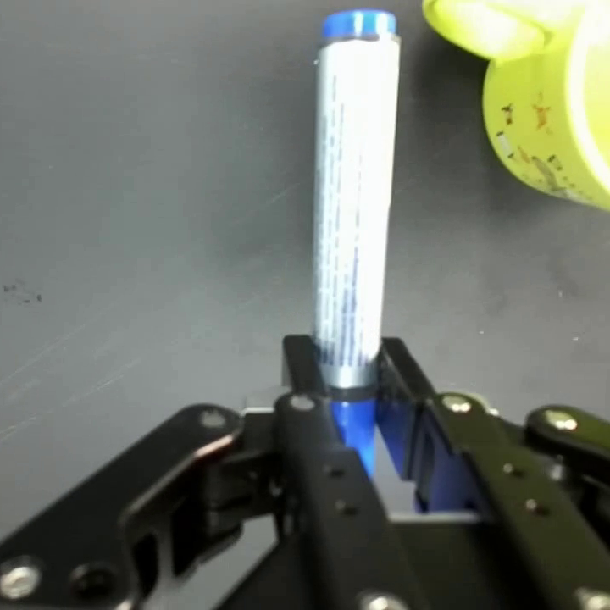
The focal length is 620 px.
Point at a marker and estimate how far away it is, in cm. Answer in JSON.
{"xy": [356, 203], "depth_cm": 14.9}
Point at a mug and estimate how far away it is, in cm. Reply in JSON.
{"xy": [541, 127], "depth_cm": 18.7}
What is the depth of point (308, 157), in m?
0.27
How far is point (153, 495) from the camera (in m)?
0.10
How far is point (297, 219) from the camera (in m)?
0.28
